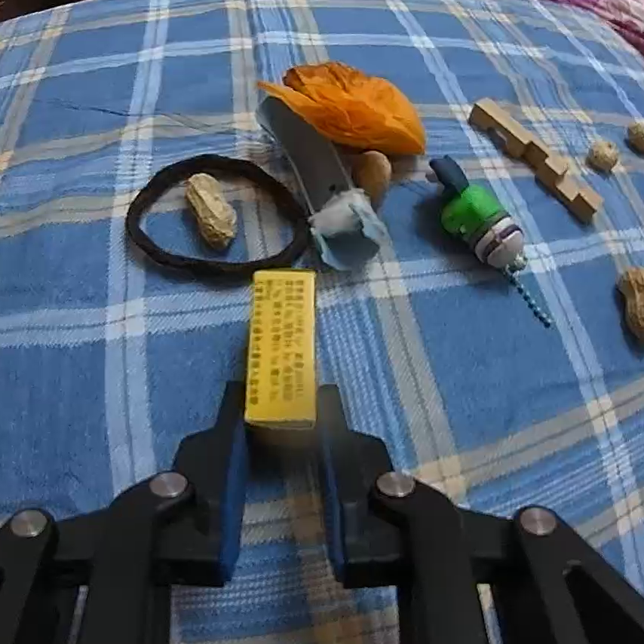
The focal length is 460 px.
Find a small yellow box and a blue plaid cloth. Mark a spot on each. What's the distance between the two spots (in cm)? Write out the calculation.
Small yellow box: at (280, 366), depth ~ 10.8 cm
Blue plaid cloth: at (12, 357), depth ~ 12.9 cm
Gap in the image plane ~ 8.7 cm
Depth gap = 12.9 - 10.8 = 2.1 cm
Total distance = sqrt(gap in the image plane**2 + depth gap**2) = sqrt(8.7**2 + 2.1**2) = 8.9 cm
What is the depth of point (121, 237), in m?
0.154
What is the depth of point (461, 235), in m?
0.157
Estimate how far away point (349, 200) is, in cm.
14.4
